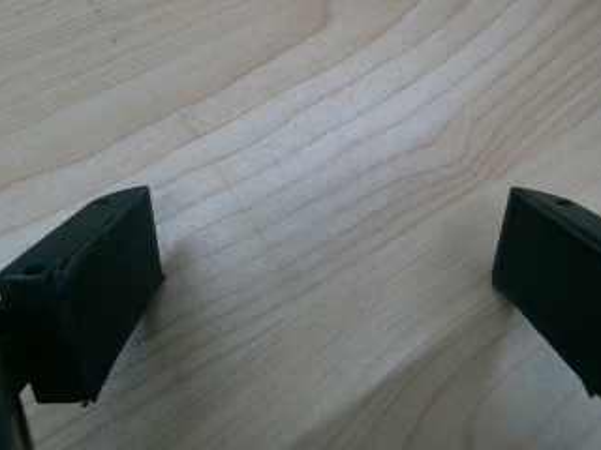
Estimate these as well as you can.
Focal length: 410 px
The spot at pixel x=215, y=282 and the spot at pixel x=481, y=177: distance, in centimeters? A rough figure will do. Answer: approximately 8 cm
Tell me how far into the scene the spot at pixel x=481, y=177 sits, measured from the camera. Measure in centimeters. A rough figure will do. Answer: approximately 12 cm
how about the spot at pixel x=53, y=327, is it farther than 10 cm from the camera
(Y/N) Answer: N
How far does the spot at pixel x=218, y=293 lie from the point of view of this shot, in centimeters? A rough figure will do. Answer: approximately 10 cm
Quick sanity check: the spot at pixel x=215, y=282 more than 5 cm out from the camera? (Y/N) Answer: Y
Range to the spot at pixel x=207, y=74, in centimeters? A rough figure will do. Answer: approximately 13 cm
Any idea how far the spot at pixel x=468, y=90 is from the spot at pixel x=53, y=327, in centimeters? A rough figure will do. Answer: approximately 13 cm
